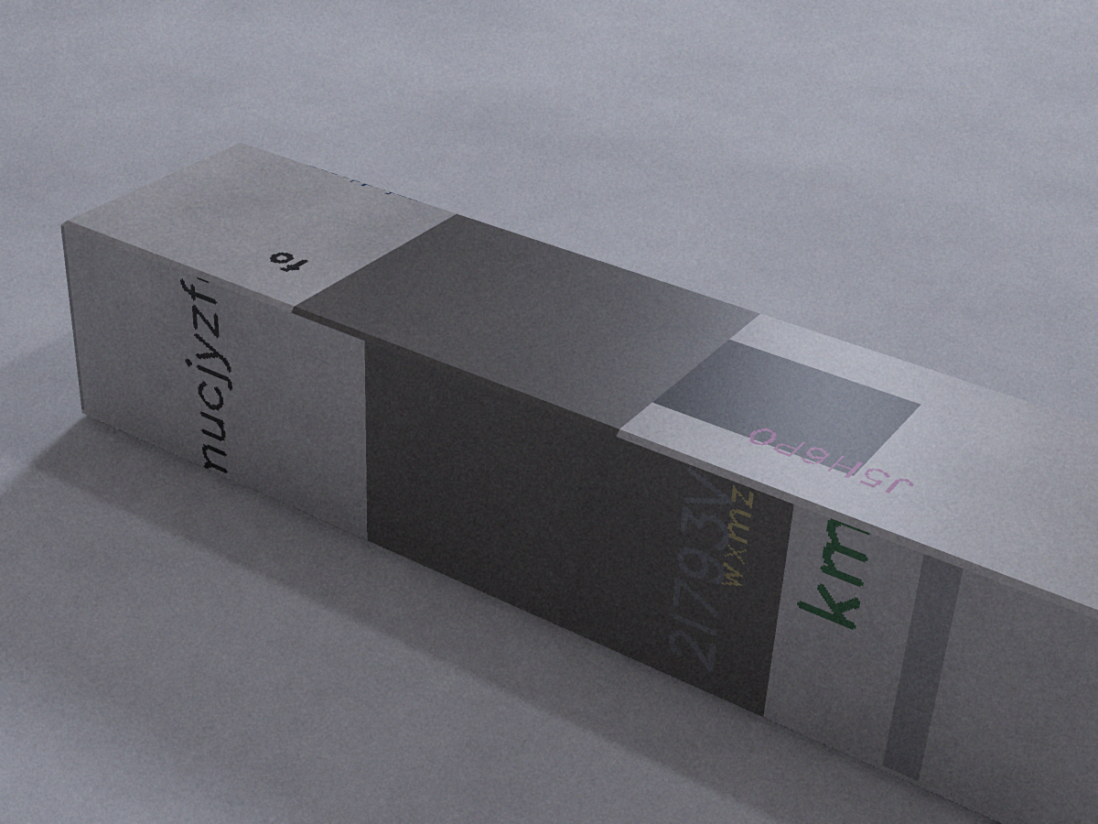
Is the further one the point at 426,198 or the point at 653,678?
the point at 426,198

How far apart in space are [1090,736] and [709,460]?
0.193ft

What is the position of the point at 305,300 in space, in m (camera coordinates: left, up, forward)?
(0.037, 0.017, 0.263)

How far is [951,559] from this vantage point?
0.21m

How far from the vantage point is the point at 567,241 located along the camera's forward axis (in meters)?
0.37

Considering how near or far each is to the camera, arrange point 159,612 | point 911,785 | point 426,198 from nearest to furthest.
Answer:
1. point 911,785
2. point 159,612
3. point 426,198

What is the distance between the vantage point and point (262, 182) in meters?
0.30

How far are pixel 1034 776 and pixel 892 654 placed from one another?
0.92 inches

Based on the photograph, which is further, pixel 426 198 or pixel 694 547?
pixel 426 198

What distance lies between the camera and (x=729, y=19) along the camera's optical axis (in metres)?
0.50

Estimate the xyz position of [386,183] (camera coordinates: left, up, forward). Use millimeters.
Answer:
(37, 52, 393)

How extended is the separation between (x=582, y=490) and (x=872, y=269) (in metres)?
0.14

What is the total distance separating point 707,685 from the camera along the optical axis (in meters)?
0.24

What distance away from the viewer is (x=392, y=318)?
0.851 ft

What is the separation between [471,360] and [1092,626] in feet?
0.31

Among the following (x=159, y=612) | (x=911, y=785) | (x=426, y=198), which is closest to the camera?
(x=911, y=785)

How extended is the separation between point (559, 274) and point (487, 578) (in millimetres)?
50

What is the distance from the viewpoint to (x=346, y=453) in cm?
26.8

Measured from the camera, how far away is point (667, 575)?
0.790 feet

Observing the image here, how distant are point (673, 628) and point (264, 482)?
0.08 metres

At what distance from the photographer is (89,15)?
0.48 meters

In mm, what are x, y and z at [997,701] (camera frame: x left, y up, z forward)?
(-57, -37, 218)

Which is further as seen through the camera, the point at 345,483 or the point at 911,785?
the point at 345,483
